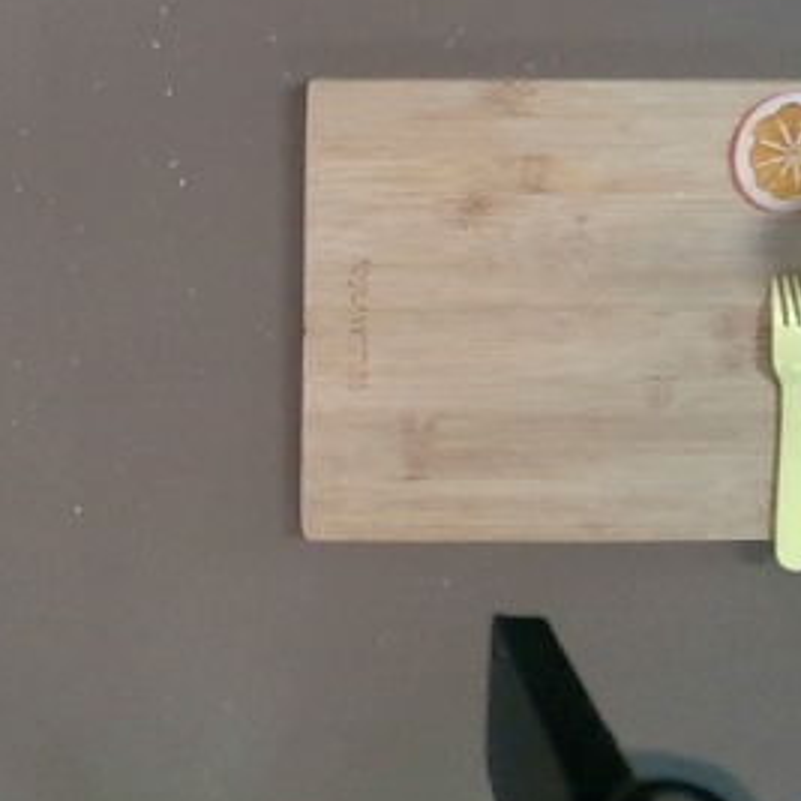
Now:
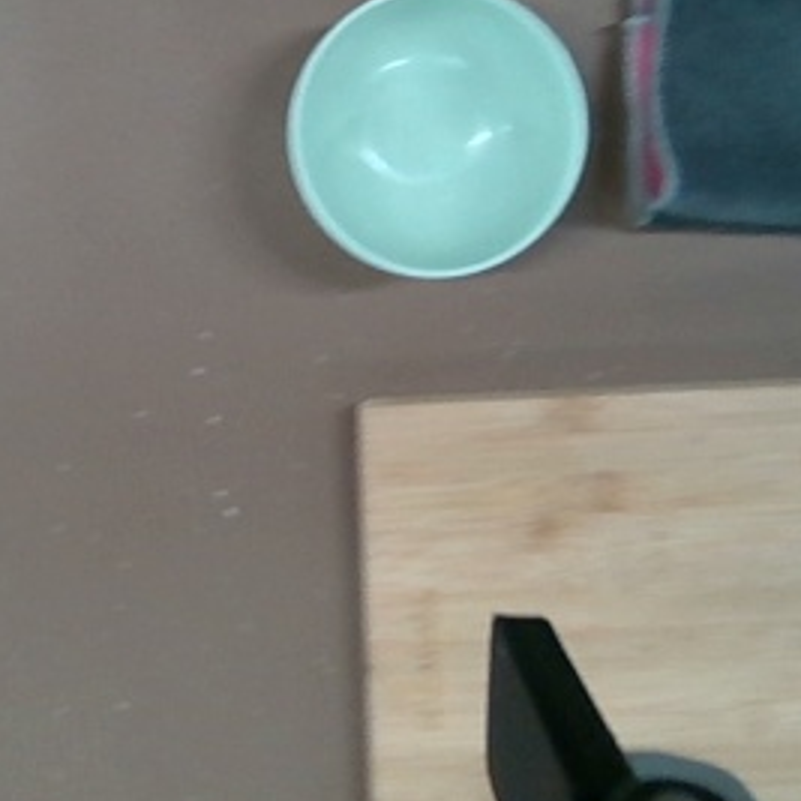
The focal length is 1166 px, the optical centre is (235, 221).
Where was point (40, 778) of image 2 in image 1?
out of view
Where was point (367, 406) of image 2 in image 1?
[314, 83]
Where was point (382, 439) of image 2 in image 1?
[326, 113]
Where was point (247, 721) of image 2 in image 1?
[189, 379]
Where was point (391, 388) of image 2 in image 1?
[338, 69]
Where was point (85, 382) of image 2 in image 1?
[47, 50]
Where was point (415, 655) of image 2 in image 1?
[346, 320]
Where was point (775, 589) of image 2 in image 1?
[684, 273]
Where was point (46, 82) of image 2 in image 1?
out of view
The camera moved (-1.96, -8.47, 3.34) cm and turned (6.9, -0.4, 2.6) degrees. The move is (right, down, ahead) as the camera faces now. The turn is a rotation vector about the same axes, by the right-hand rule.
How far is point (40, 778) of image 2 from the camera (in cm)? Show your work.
Match in image 1: out of view, so can't triangulate
Estimated depth ≈ 55.6 cm
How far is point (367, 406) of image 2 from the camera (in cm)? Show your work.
Match in image 1: (314, 83)
Lens distortion: small
With the camera's turn undone = (314, 83) rotated by (-6.9, 0.4, -2.6) degrees = (318, 220)
Parallax in y = 220 - 406 = -186 px
Pixels from centre = 220 - 221 = -1 px
Depth = (focal length · move down - pixels from centre · move ahead) / parallax = (1166 · (-8.47) - (-1) · 3.34) / (-186) = (-9876.02 - (-3.34)) / (-186) = -9872.68 / (-186) = 53.1 cm
